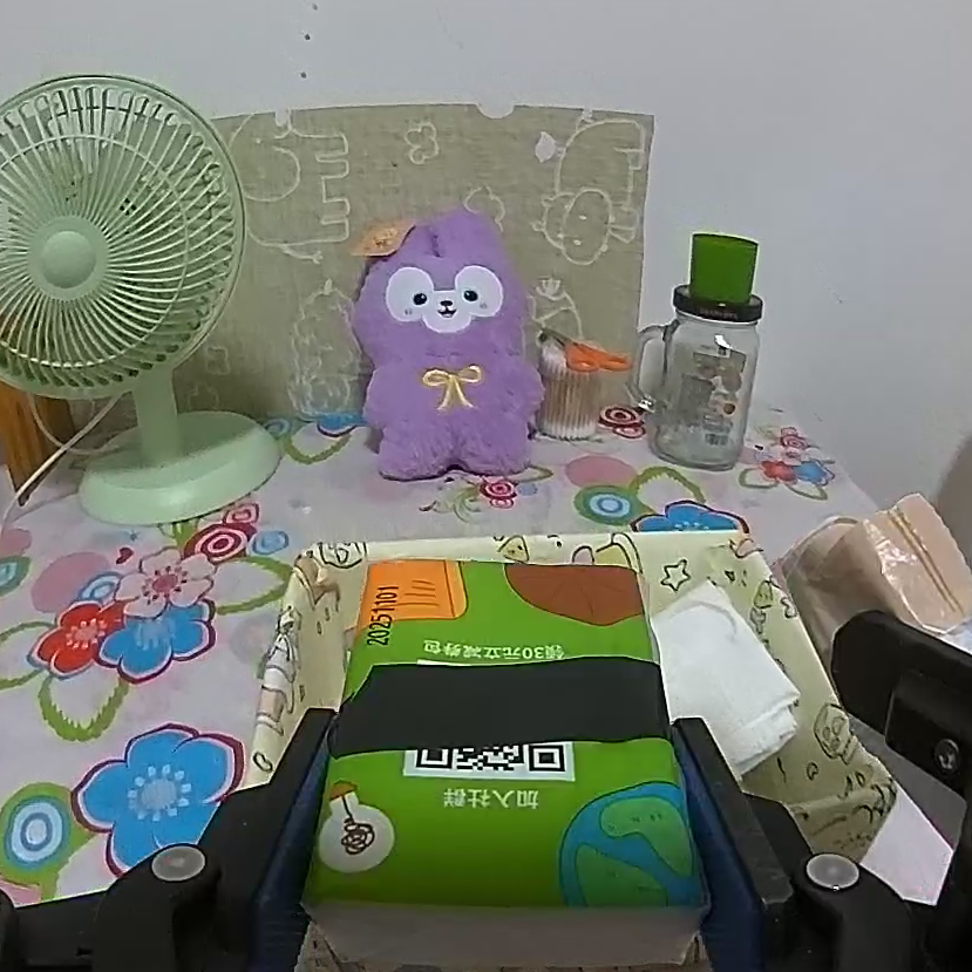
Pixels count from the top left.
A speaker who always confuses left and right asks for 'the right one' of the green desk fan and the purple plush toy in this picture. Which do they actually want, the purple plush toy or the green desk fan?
The green desk fan.
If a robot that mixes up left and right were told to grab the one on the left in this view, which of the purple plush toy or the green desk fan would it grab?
The purple plush toy.
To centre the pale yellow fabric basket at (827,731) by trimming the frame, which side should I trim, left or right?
Left.
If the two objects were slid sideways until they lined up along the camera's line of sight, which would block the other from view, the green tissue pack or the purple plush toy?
The green tissue pack.
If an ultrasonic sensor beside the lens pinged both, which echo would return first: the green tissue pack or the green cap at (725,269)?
The green tissue pack.
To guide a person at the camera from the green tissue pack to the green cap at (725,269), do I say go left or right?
Right.
